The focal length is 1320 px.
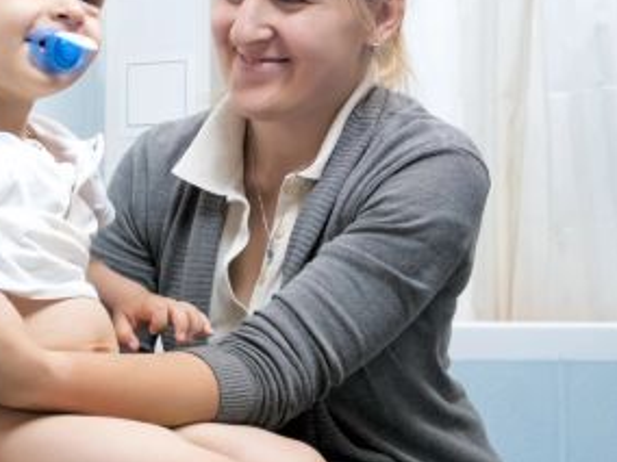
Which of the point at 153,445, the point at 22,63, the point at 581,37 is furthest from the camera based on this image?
the point at 581,37

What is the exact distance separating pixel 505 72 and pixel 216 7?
715mm

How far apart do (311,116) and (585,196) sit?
665 millimetres

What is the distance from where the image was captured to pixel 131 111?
197cm

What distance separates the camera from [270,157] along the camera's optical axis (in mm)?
1176

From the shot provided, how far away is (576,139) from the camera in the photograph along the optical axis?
5.61ft

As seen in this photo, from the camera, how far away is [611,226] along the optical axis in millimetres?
1709

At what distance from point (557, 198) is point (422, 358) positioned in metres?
0.70

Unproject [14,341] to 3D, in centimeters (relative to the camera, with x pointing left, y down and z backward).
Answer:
(19, 7, -82)

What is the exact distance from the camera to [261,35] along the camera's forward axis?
3.57 ft

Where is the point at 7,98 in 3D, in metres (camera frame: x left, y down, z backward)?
(0.23, -0.10, -0.98)

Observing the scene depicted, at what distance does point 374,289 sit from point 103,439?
0.83 feet

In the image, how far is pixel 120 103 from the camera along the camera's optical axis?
6.48ft

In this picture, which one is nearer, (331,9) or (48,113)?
(331,9)

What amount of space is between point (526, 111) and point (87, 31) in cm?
91

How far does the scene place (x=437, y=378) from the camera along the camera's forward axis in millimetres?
1087

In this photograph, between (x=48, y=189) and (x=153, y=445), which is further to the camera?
(x=48, y=189)

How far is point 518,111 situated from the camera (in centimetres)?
179

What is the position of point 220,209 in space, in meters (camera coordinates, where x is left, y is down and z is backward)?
(0.08, -0.02, -1.15)

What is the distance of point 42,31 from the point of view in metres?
0.94

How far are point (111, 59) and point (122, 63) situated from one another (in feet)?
0.08

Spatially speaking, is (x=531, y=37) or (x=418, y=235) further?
(x=531, y=37)

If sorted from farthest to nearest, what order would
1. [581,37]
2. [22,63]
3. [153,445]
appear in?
[581,37] > [22,63] > [153,445]
